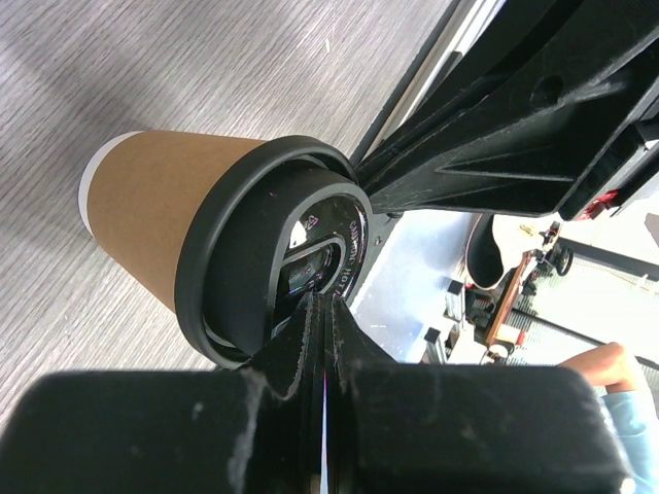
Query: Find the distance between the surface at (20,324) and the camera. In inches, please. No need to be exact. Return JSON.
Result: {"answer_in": 7}
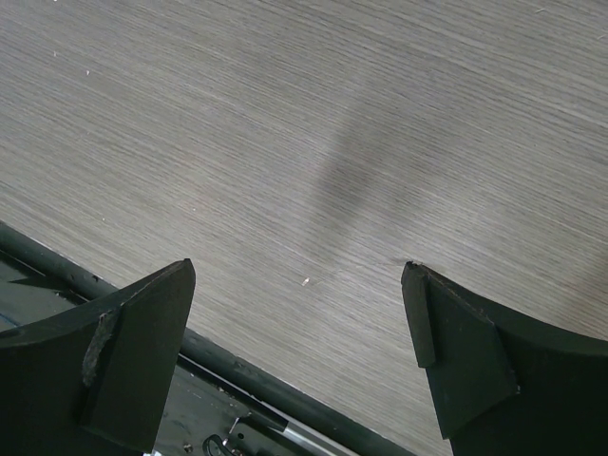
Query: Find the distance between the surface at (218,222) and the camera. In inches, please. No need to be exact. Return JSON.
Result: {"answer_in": 12}
